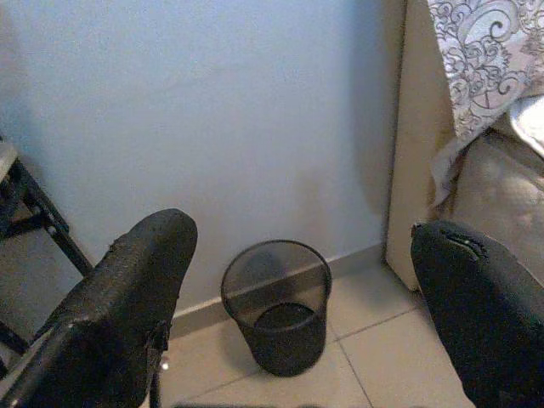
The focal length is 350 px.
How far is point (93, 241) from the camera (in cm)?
71.6
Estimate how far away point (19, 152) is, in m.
0.590
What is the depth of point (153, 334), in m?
0.070
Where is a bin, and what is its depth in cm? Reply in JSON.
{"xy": [277, 307], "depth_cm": 94.6}
